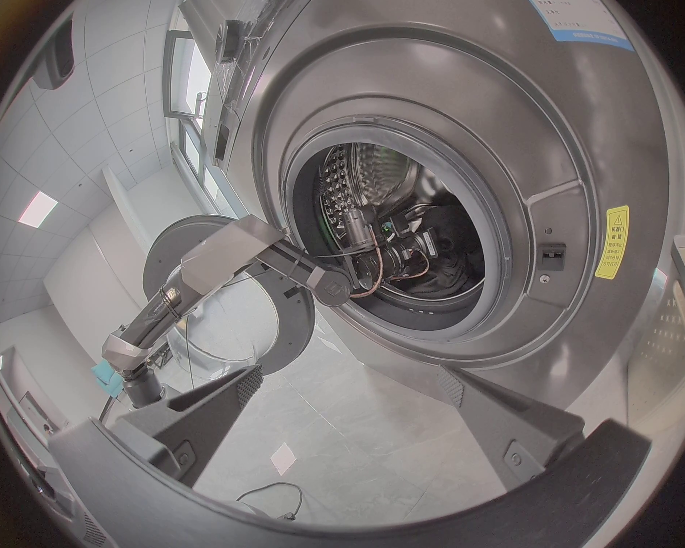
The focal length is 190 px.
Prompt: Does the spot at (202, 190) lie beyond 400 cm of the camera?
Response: No

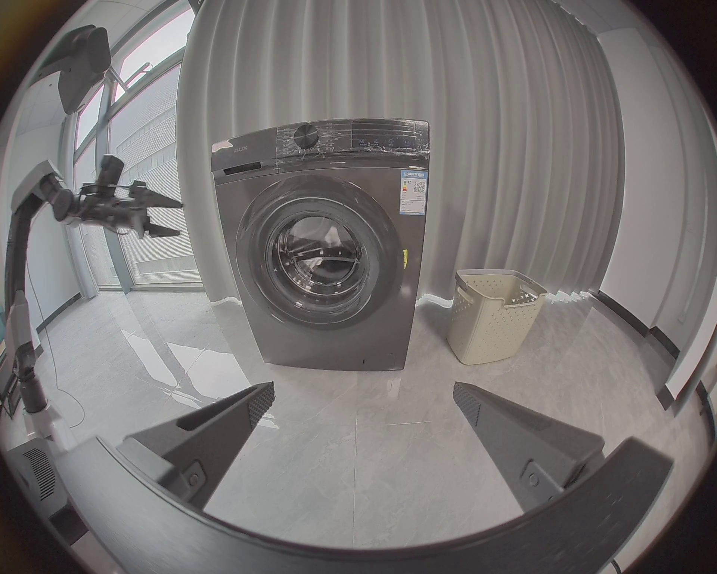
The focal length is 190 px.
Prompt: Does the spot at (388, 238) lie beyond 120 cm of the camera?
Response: No

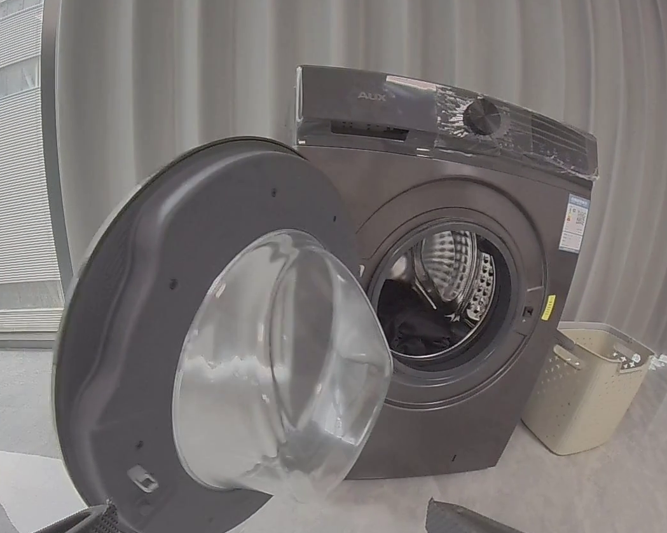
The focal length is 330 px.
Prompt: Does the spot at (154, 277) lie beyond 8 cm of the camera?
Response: Yes

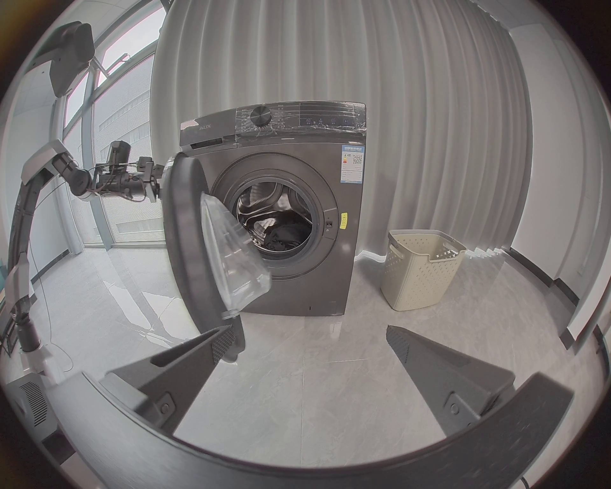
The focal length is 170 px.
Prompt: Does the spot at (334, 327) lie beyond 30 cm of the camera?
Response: Yes

